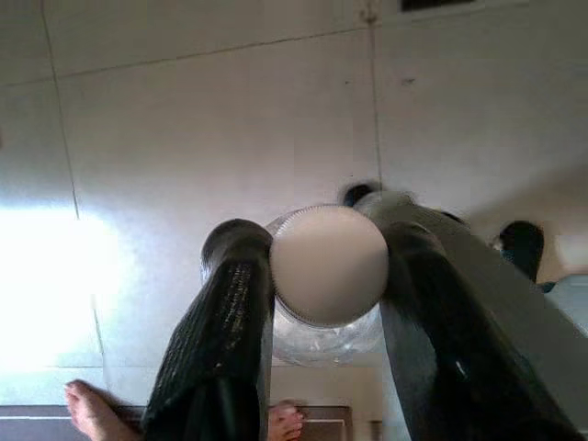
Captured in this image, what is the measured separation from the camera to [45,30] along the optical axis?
65.5 centimetres

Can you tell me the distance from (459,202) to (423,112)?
0.155m

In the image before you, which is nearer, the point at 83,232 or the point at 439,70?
the point at 439,70

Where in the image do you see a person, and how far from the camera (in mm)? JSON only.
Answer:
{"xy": [87, 414], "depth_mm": 765}

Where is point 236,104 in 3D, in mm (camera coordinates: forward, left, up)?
(628, 101, 192)

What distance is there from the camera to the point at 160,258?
2.301 feet

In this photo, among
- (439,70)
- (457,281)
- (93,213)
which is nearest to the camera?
(457,281)

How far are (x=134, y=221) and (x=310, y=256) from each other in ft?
2.237

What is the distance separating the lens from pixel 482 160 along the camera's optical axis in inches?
23.12

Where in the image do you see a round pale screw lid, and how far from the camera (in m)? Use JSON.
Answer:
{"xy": [329, 265], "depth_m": 0.086}

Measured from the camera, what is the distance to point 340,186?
24.57 inches

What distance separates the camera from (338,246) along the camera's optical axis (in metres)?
0.088

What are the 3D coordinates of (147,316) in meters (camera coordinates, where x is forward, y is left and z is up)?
(0.729, 0.291, -0.189)

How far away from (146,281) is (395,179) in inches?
19.44

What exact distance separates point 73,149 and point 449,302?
0.777m

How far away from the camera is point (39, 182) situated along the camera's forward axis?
2.348ft

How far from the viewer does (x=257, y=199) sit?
652mm

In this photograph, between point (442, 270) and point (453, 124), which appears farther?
point (453, 124)

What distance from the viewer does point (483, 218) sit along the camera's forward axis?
0.603 m
